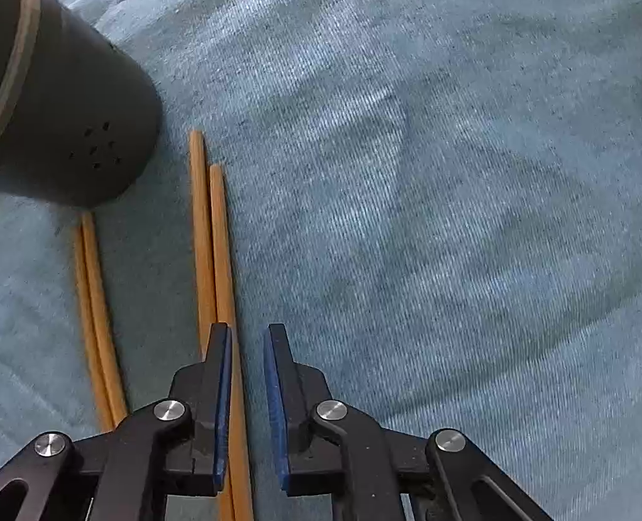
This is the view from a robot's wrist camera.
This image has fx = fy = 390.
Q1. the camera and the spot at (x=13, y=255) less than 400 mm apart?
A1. yep

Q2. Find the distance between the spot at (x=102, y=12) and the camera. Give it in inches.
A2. about 6.0 in

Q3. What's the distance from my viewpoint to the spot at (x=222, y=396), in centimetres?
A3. about 8.8 cm

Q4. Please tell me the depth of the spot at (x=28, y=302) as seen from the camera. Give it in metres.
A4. about 0.156 m

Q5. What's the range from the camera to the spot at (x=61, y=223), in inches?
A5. about 6.0 in

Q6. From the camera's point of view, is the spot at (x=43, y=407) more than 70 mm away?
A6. yep

